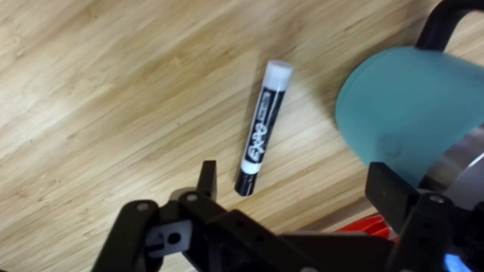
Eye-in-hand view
- the black EXPO marker span across: 0.7 inches
- distance from camera to the black EXPO marker: 7.6 inches
